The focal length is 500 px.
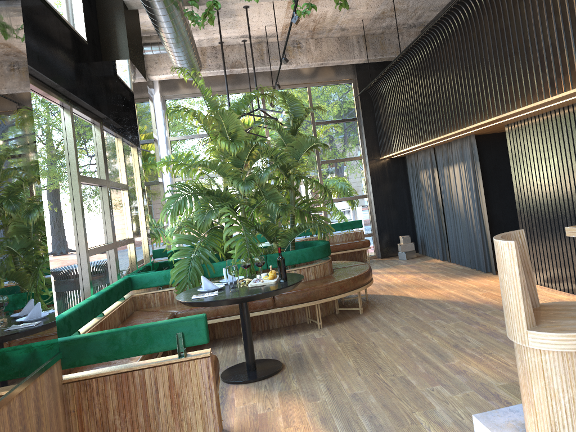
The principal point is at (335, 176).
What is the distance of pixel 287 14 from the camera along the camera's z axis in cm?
817

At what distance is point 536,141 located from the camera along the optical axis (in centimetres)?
579

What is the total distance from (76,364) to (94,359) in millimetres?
95

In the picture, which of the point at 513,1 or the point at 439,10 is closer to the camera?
the point at 513,1

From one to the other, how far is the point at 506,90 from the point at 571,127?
77 cm

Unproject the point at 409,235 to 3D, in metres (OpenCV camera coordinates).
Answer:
(1.43, 1.16, 9.69)

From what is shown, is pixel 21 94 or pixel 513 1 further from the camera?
pixel 513 1

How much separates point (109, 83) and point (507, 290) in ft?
16.4

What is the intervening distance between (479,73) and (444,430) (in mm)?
4189

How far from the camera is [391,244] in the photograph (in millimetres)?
10284

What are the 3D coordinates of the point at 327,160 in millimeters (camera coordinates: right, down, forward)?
(-178, -333, 10384)

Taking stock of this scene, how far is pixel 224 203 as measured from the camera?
5882mm

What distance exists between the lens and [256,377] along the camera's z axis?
4104 mm

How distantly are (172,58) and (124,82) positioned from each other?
1219mm

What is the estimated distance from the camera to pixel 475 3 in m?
5.73

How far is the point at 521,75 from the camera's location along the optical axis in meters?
5.11

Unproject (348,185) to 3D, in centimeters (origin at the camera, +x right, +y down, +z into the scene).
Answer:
(27, 21, 1043)

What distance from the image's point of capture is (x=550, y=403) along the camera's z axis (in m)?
2.22

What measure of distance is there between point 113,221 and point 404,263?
533 centimetres

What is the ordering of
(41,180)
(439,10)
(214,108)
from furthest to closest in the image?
(439,10) > (214,108) > (41,180)

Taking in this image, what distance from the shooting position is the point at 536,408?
7.49ft

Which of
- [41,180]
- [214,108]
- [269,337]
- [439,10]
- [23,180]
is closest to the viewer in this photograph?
[23,180]

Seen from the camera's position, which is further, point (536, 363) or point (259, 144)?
point (259, 144)
